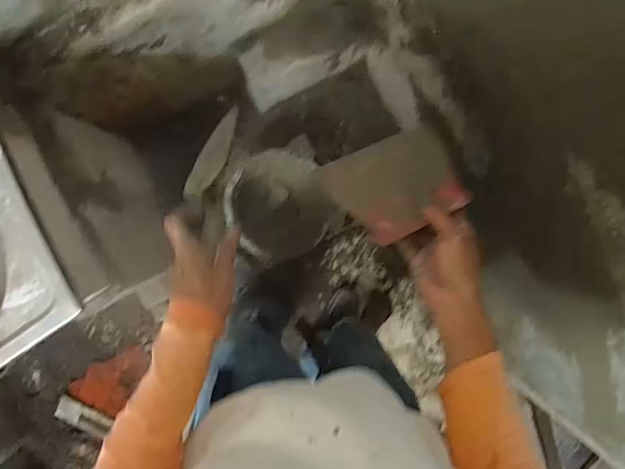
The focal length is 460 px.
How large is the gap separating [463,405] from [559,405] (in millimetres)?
634

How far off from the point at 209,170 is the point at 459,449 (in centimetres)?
44.0

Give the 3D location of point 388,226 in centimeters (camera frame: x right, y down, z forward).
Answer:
(8.9, -1.0, 53.5)

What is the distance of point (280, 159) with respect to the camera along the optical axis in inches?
48.52

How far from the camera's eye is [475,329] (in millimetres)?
476

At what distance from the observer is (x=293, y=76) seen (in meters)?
1.116

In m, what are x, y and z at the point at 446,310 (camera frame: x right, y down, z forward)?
(0.150, 0.081, 0.494)

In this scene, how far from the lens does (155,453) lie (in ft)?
1.272

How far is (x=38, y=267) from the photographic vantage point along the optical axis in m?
0.517

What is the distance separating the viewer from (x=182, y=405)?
0.419m

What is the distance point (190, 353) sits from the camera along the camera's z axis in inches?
17.46

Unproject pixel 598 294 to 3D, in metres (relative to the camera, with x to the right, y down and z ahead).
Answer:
(0.431, 0.068, 0.590)

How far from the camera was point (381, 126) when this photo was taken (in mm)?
1376

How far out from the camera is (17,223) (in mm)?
512
